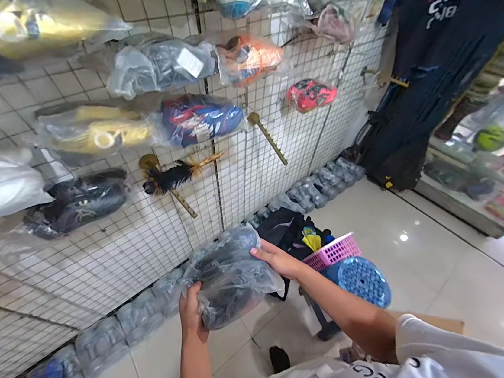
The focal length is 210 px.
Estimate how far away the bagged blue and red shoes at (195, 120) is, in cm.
67.4
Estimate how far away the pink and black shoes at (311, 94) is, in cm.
102.7
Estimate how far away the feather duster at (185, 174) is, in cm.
78.3
